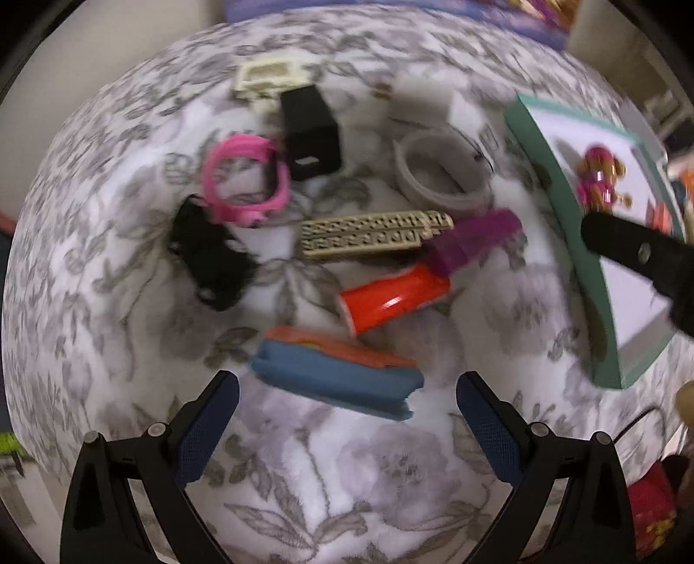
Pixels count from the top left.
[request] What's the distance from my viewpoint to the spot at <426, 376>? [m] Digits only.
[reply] 0.129
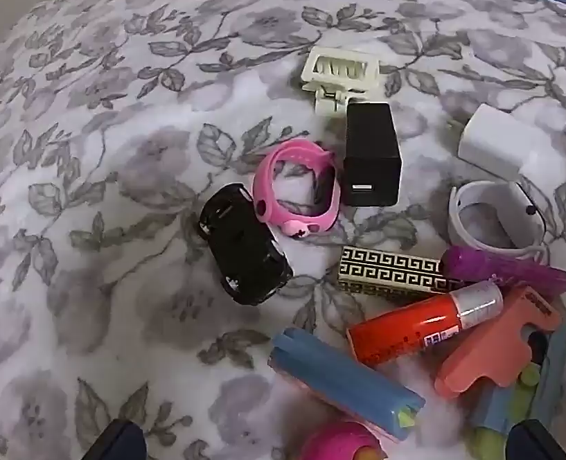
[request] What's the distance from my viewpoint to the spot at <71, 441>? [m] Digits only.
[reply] 0.196
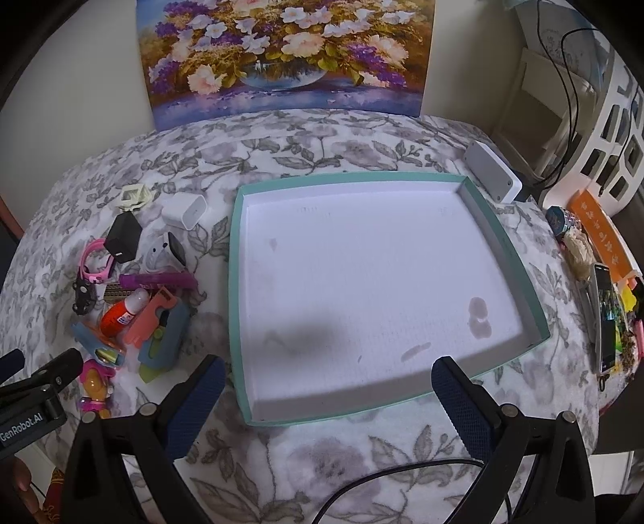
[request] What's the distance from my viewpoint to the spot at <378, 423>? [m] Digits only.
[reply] 0.167
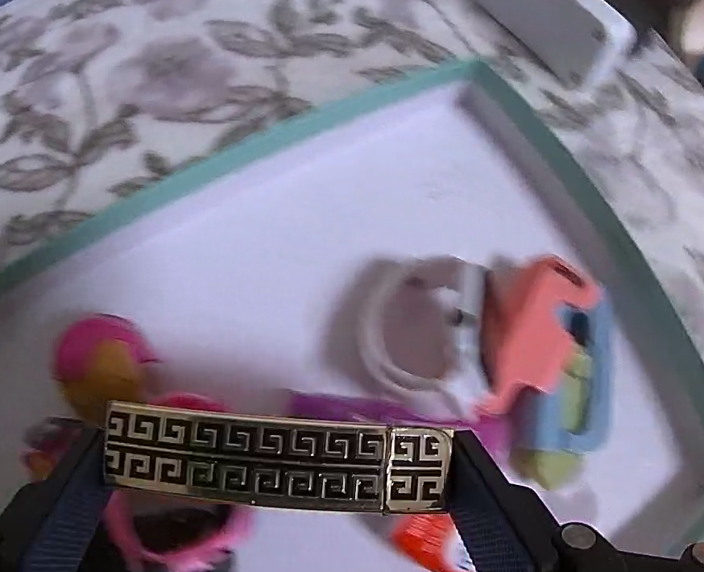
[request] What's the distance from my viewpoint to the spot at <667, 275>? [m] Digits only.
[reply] 0.210
